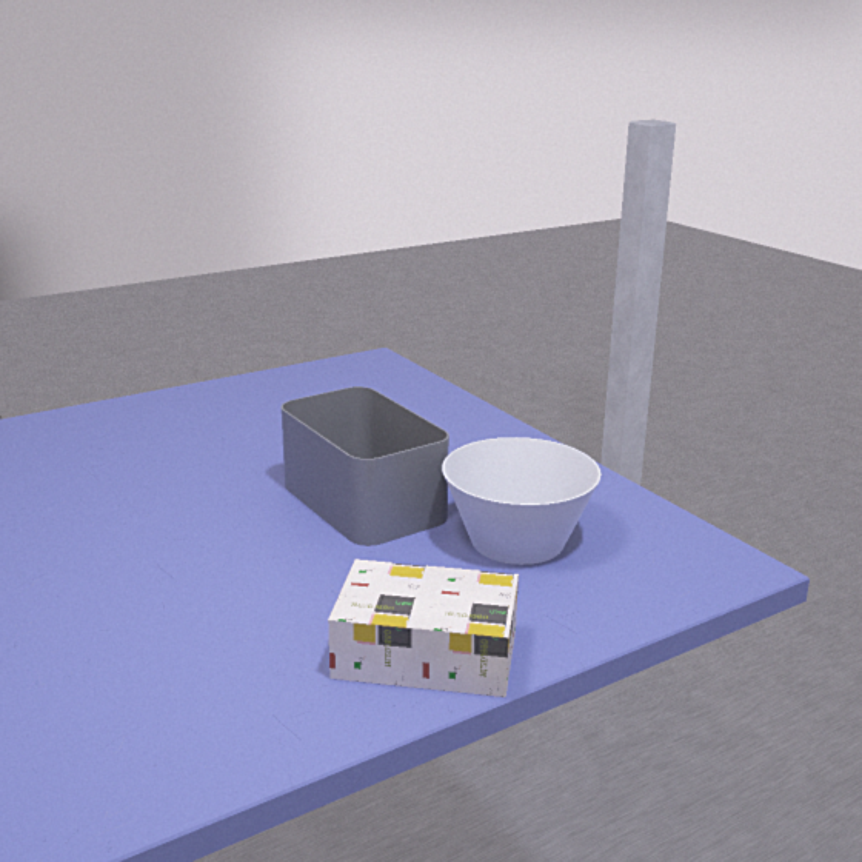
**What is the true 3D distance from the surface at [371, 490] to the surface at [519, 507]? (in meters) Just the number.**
0.160

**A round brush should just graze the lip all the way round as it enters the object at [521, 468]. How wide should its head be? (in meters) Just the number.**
0.157

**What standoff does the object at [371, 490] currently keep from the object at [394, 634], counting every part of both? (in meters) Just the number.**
0.130

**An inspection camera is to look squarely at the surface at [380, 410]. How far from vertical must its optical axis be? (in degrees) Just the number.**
90

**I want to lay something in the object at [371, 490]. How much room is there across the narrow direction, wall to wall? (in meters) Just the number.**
0.116

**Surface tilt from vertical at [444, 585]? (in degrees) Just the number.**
90

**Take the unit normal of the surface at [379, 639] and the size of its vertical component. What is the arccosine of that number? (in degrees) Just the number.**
90

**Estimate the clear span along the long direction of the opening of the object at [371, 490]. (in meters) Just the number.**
0.188

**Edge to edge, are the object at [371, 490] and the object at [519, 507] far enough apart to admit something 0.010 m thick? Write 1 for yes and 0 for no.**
0

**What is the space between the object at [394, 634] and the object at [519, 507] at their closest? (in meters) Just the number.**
0.090

